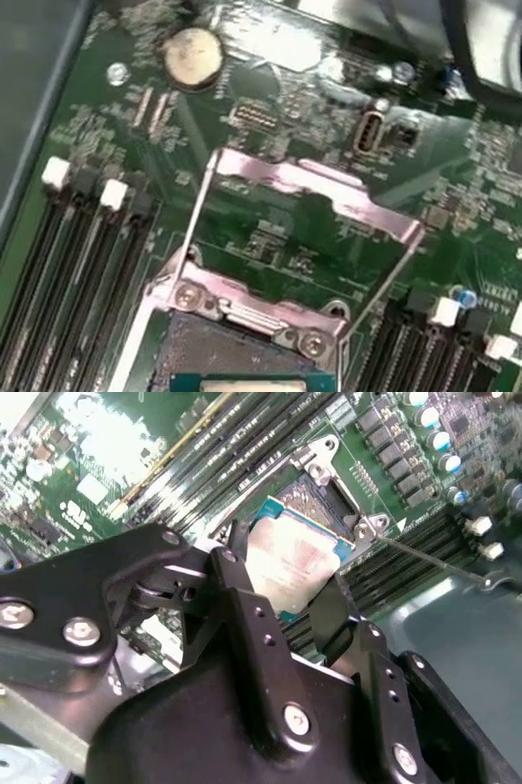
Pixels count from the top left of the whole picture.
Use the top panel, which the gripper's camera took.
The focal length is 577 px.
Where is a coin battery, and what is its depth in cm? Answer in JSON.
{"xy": [191, 57], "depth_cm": 20.1}
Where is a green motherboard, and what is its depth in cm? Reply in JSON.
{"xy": [512, 166], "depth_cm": 20.5}
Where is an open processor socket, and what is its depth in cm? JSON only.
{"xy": [229, 332], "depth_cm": 20.1}
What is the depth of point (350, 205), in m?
0.158
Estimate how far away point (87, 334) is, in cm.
20.6
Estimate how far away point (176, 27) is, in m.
0.205
